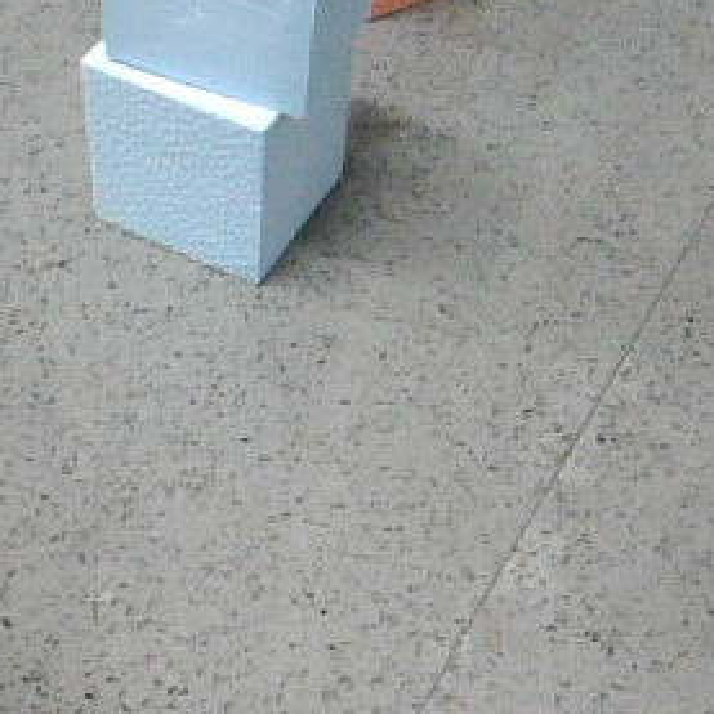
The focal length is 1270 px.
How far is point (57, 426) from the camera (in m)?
0.361
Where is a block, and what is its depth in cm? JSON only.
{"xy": [215, 176], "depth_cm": 37.0}
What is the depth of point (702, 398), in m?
0.382
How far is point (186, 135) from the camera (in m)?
0.364
